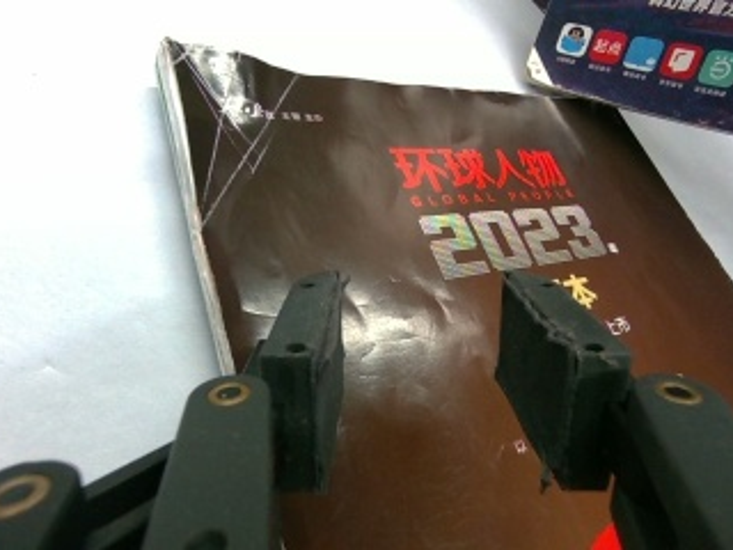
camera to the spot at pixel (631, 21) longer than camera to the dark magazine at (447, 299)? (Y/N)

Y

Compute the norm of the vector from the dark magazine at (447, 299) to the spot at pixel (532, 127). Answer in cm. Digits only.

10.3

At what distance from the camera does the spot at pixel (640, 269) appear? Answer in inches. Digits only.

7.4

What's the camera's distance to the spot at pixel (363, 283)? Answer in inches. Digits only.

5.4

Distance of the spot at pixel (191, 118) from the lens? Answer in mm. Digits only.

131

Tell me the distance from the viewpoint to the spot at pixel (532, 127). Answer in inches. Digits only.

8.1

